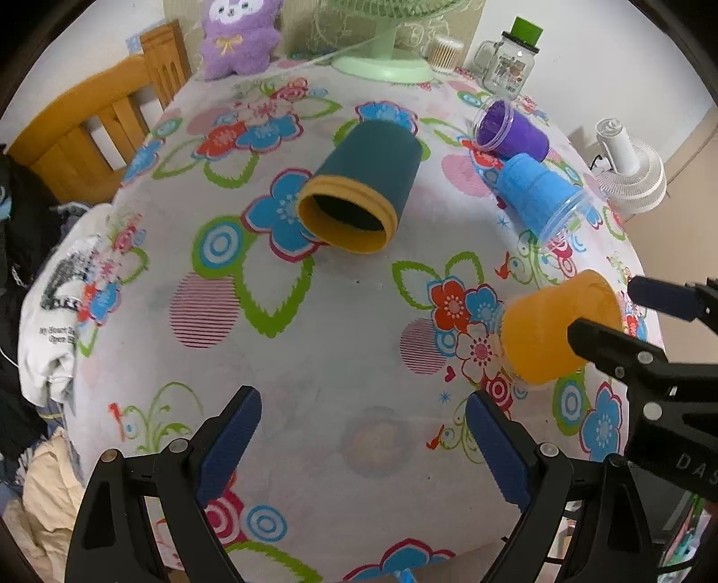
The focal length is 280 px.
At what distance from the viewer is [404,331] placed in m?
0.181

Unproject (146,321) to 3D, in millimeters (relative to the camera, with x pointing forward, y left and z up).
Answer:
(161, 162, -7)

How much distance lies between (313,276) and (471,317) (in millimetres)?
117

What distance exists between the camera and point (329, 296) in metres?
0.184

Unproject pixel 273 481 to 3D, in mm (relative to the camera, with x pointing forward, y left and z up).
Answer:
(141, 54, -104)

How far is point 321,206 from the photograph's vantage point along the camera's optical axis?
0.193m

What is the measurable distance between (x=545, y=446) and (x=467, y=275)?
154 millimetres

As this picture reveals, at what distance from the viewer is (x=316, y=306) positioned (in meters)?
0.181

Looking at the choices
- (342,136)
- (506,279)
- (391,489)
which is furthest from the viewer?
(342,136)

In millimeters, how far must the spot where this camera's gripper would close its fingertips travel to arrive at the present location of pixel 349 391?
38

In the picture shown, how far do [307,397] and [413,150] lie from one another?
194 mm

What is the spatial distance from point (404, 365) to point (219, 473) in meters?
0.129

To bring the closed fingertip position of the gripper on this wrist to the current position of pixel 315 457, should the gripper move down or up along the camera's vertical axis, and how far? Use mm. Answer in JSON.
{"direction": "down", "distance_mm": 53}

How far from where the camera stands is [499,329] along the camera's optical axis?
0.190 m

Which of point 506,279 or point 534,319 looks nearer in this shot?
point 534,319

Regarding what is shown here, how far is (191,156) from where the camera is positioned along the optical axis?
0.713ft

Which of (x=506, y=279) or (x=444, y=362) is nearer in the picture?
(x=444, y=362)

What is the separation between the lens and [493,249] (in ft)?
0.700

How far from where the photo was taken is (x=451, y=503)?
0.145m

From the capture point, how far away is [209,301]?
0.567 feet

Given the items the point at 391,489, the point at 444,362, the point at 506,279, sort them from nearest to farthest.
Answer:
the point at 391,489 < the point at 444,362 < the point at 506,279

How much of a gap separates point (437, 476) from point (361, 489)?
0.162 feet

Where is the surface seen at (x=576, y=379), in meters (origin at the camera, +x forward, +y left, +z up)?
(0.183, -0.190, -0.059)

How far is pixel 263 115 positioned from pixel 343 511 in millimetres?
386

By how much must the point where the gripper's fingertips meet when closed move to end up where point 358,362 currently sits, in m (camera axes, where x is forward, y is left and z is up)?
(0.041, 0.002, 0.003)

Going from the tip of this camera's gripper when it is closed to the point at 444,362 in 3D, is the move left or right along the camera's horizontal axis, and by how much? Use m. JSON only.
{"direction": "right", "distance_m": 0.055}

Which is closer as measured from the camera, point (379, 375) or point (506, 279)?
point (379, 375)
